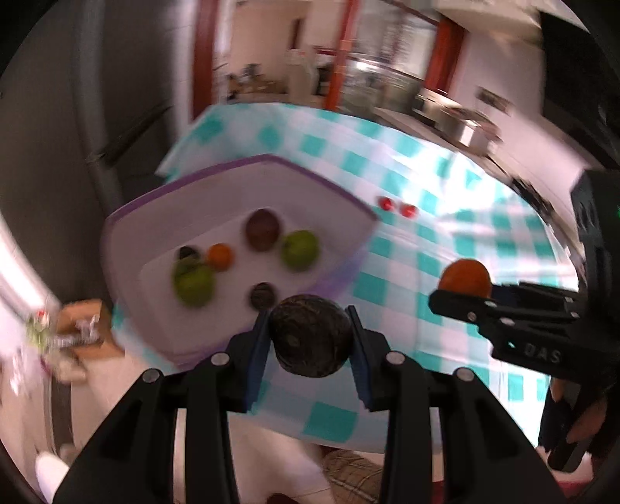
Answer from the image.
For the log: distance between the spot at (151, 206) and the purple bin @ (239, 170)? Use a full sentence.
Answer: The spot at (151, 206) and the purple bin @ (239, 170) are 16.9 centimetres apart.
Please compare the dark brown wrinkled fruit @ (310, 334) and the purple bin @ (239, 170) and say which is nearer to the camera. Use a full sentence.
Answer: Depth-wise, of the dark brown wrinkled fruit @ (310, 334) and the purple bin @ (239, 170), the nearer is the dark brown wrinkled fruit.
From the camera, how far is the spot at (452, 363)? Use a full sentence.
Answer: The distance between the lens and the spot at (452, 363) is 29.8 centimetres.
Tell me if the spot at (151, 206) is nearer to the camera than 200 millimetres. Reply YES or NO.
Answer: NO
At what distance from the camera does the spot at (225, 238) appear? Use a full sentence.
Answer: From where the picture was taken, the spot at (225, 238) is about 40.3 centimetres away.
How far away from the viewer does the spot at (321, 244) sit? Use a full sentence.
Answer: Looking through the camera, the spot at (321, 244) is about 42.4 centimetres away.
